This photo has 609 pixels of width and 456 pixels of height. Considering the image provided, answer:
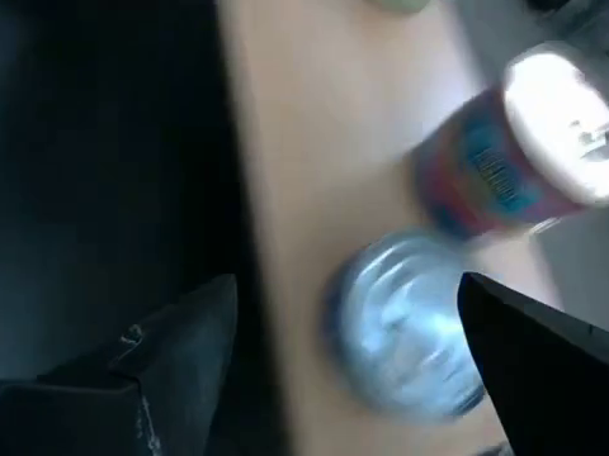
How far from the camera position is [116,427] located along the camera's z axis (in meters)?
0.05

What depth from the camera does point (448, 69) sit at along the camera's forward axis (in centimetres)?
31.7

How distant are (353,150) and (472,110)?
7.0cm

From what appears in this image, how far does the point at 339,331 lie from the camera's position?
180 mm

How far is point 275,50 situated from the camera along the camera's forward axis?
250 mm

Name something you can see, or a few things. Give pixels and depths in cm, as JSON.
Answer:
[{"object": "silver-topped tin", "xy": [404, 322], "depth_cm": 18.3}]

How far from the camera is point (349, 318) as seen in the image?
0.580 ft

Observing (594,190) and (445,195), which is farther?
(445,195)

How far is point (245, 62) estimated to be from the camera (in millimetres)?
237

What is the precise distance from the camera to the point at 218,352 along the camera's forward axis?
0.09m

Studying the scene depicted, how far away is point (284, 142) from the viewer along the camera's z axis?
22.9 centimetres

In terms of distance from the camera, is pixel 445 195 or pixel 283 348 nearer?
pixel 283 348

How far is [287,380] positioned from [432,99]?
0.22 m

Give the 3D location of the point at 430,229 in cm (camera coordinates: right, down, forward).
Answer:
(7.7, 0.1, 24.8)

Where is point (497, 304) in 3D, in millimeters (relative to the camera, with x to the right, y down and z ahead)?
(41, 16, 87)

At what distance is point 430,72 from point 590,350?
11.09 inches

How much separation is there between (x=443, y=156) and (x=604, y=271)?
2202 mm

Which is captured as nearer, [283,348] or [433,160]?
[283,348]
